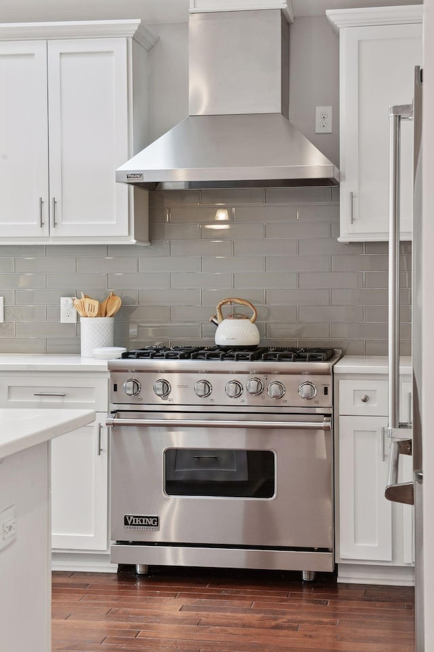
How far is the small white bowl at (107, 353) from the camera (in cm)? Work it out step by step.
Edges: (92, 352), (125, 352)
Real size across the view ≈ 15.6 cm
Size in the image = 125 − 92 = 33 px
Focal length ≈ 770 px
Distance = focal length × real size ÷ size in the image = 770 × 15.6 ÷ 33 = 364.0 cm
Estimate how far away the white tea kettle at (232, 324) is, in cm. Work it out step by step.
Edges: (235, 297), (235, 347)
Real size across the view ≈ 23.3 cm
Size in the image = 347 − 297 = 50 px
Distance = focal length × real size ÷ size in the image = 770 × 23.3 ÷ 50 = 358.8 cm
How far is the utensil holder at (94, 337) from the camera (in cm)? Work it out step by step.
Edges: (91, 317), (91, 357)
Real size across the view ≈ 20.1 cm
Size in the image = 357 − 317 = 40 px
Distance = focal length × real size ÷ size in the image = 770 × 20.1 ÷ 40 = 386.9 cm
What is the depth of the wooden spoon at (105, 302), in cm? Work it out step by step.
Edges: (111, 292), (103, 317)
Real size across the view ≈ 13.5 cm
Size in the image = √((111 − 103)² + (317 − 292)²) = 26 px
Distance = focal length × real size ÷ size in the image = 770 × 13.5 ÷ 26 = 399.8 cm
